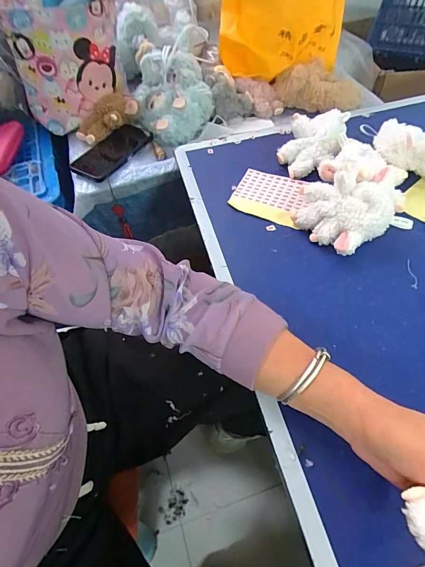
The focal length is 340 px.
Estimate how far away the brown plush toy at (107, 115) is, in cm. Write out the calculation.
Edge pixels: (77, 137), (136, 100)
Real span ≈ 13.6 cm
Span in pixels = sqrt((136 - 77)^2 + (137 - 100)^2) = 70 px
Depth = focal length * real span / span in pixels = 340 * 13.6 / 70 = 66.1 cm
